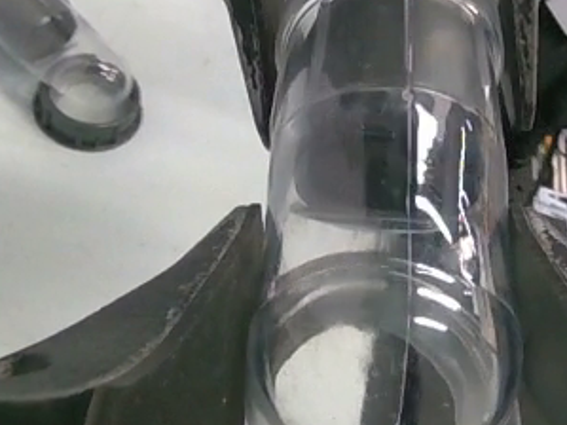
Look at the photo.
How much further from the lens than point x=266, y=359 is point x=139, y=10? Use mm. Use a full sentence.
The distance from the camera to point x=139, y=10 minus the distance to point x=266, y=359 comes out to 466 mm.
Estimate depth: point x=332, y=207. Use mm. Tell me briefly.
The z-distance from the camera to point x=332, y=207 is 122 mm.
Identify the one closer to the camera: point x=456, y=367 or point x=467, y=152. Use a full sentence.
For point x=456, y=367 versus point x=467, y=152, closer to the camera is point x=456, y=367.
